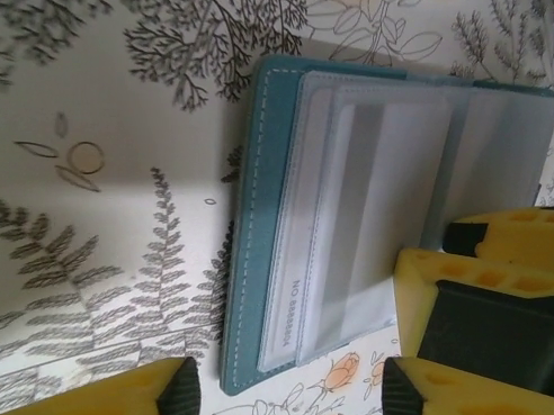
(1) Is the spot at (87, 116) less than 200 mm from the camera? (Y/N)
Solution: Y
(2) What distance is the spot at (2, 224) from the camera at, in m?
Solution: I'd estimate 0.091 m.
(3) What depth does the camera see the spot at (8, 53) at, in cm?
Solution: About 8.3 cm from the camera.
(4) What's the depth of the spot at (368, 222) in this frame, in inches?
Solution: The depth is 5.7 in.
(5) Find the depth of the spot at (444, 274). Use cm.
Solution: Maybe 13.4 cm.
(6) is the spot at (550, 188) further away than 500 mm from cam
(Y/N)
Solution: N
